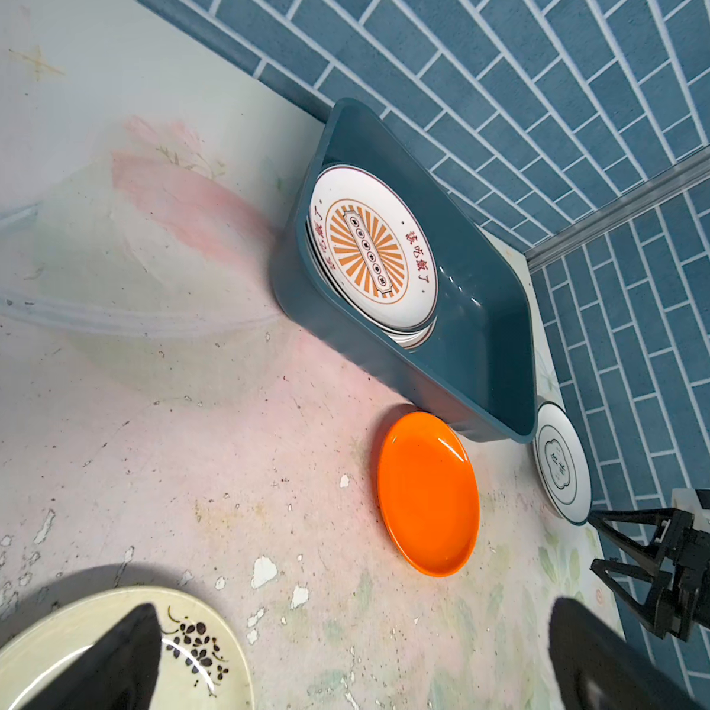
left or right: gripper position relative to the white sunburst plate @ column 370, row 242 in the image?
Left
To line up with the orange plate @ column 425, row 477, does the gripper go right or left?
Right
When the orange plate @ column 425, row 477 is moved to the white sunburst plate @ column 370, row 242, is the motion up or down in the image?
Up
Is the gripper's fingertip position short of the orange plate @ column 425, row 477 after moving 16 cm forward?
Yes
